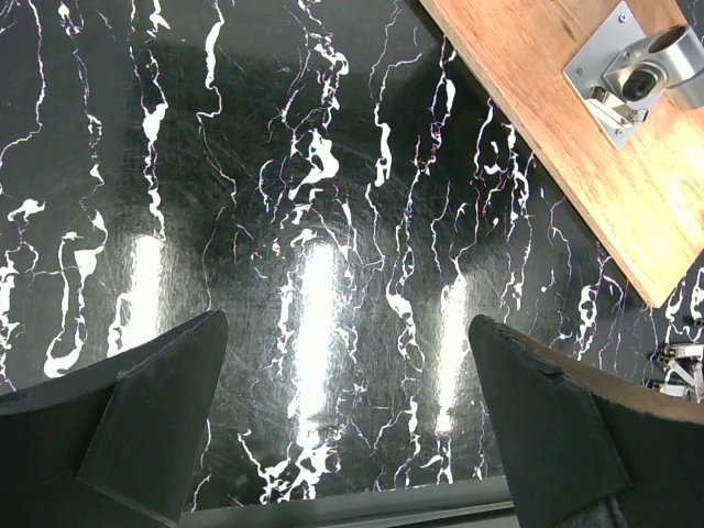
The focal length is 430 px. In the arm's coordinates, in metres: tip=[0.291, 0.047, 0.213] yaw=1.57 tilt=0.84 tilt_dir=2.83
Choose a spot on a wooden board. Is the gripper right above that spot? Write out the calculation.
Wooden board: at (639, 193)
Going straight down, the gripper lands at: (268, 274)
Gap right in the image ≈ 0.376 m
Gap up in the image ≈ 0.079 m
Image right, in the arm's axes = (cos(yaw), sin(yaw)) = (cos(1.57), sin(1.57)) = (0.001, 1.000)
Image up, in the arm's axes = (-sin(yaw), cos(yaw)) = (-1.000, 0.001)
Move = gap right × image right + gap up × image up = 0.376 × (0.001, 1.000) + 0.079 × (-1.000, 0.001) = (-0.079, 0.376) m
Target = tip + move = (0.291, 0.047) + (-0.079, 0.376) = (0.212, 0.423) m
Distance to move = √((-0.079)² + 0.376²) = 0.384 m
Lined up (within 0.02 m)? 0.384 ≥ 0.02, so no
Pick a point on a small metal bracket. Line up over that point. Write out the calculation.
Small metal bracket: at (619, 120)
Going straight down, the gripper lands at: (268, 274)
Gap right in the image ≈ 0.337 m
Gap up in the image ≈ 0.147 m
Image right, in the arm's axes = (cos(yaw), sin(yaw)) = (cos(1.57), sin(1.57)) = (0.001, 1.000)
Image up, in the arm's axes = (-sin(yaw), cos(yaw)) = (-1.000, 0.001)
Move = gap right × image right + gap up × image up = 0.337 × (0.001, 1.000) + 0.147 × (-1.000, 0.001) = (-0.147, 0.337) m
Target = tip + move = (0.291, 0.047) + (-0.147, 0.337) = (0.144, 0.384) m
Distance to move = √((-0.147)² + 0.337²) = 0.368 m
Lined up before moving (within 0.02 m)? 0.368 ≥ 0.02, so no
